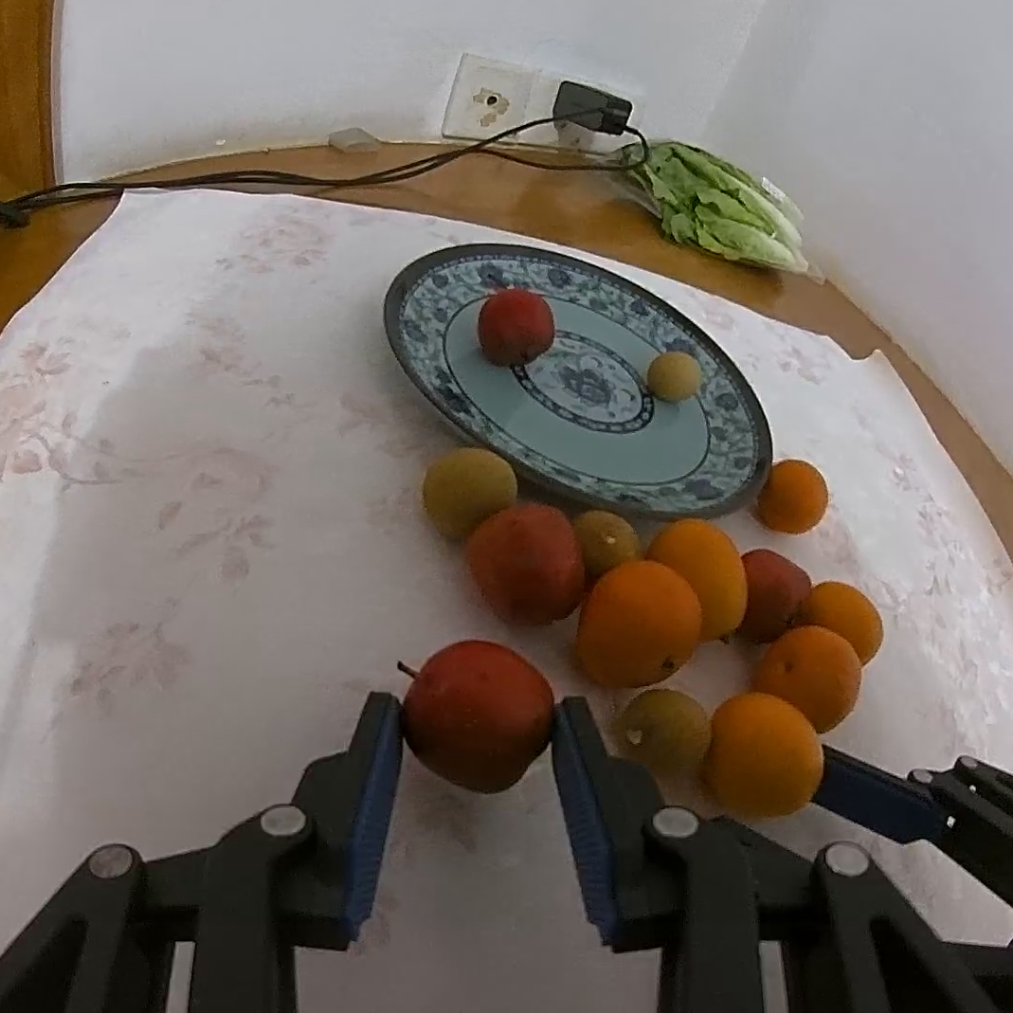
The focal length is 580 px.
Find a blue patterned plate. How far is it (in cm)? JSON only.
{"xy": [723, 444], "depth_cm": 23.7}
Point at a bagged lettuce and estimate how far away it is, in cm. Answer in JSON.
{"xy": [723, 208], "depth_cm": 41.1}
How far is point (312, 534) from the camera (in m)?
0.16
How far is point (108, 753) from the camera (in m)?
0.11
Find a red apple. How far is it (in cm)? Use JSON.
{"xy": [478, 727], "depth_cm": 10.9}
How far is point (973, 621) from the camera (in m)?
0.24
